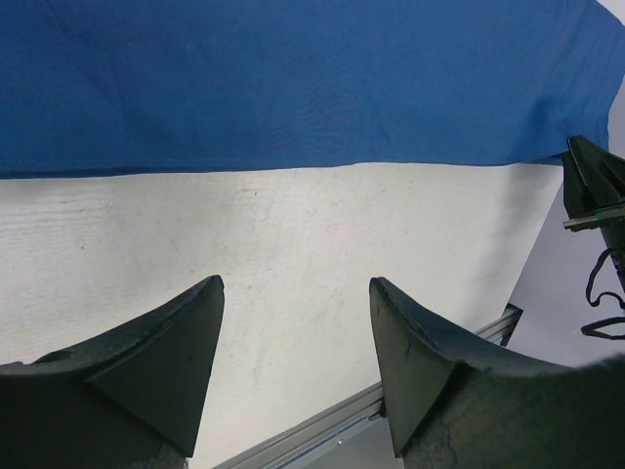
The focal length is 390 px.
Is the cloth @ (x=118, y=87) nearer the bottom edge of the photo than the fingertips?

Nope.

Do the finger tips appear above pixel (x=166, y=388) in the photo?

Yep.

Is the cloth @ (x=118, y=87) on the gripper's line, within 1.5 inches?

Nope.

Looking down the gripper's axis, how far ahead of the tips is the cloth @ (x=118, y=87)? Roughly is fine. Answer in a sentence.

For the fingertips to be even with the cloth @ (x=118, y=87), the arm must advance 7 centimeters.

